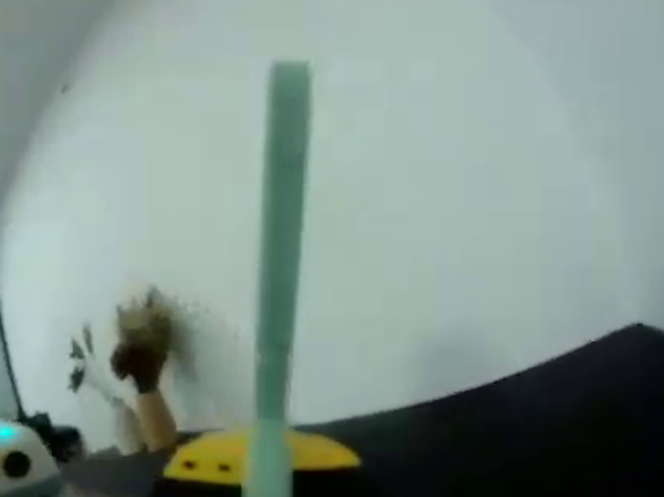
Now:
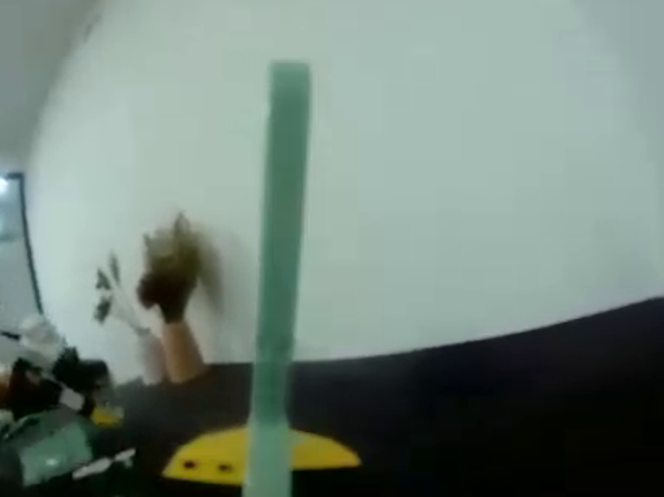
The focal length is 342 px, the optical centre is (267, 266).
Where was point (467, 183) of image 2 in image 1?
[433, 248]
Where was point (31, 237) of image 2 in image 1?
[2, 298]
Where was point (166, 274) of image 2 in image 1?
[139, 345]
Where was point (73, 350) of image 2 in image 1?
[45, 416]
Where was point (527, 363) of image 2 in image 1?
[502, 412]
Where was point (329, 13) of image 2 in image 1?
hidden
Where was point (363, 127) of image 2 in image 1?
[331, 198]
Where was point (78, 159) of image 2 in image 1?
[51, 223]
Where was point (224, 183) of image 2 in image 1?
[195, 255]
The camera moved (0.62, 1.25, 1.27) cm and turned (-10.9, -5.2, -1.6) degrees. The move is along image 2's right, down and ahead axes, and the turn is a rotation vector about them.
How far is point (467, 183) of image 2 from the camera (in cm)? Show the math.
Match in image 1: (433, 248)
Lens distortion: too large to triangulate
Depth by eye ≈ 42.0 cm
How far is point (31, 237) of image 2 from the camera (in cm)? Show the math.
Match in image 1: (2, 298)
Lens distortion: too large to triangulate
Depth by eye ≈ 218.4 cm
